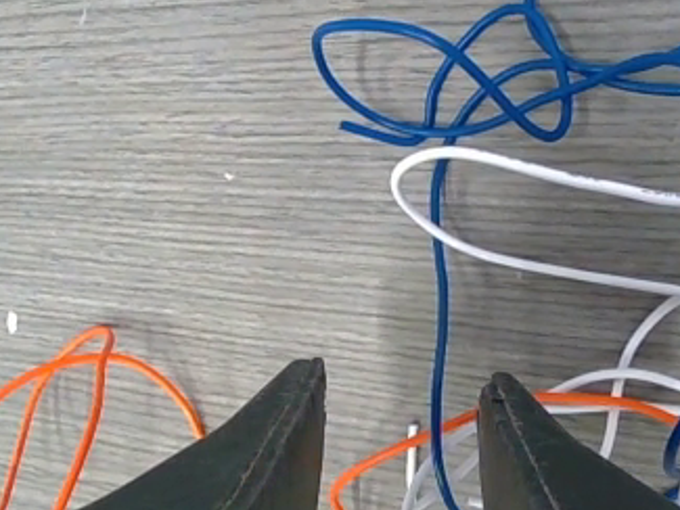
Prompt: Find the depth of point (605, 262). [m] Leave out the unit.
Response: 0.153

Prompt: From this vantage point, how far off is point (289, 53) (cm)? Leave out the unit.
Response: 17.7

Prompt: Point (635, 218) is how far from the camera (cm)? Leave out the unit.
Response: 15.0

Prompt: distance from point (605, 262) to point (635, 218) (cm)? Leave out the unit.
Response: 1.0

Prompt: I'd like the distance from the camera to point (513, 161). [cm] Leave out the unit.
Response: 15.8

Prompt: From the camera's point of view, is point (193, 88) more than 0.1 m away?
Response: yes

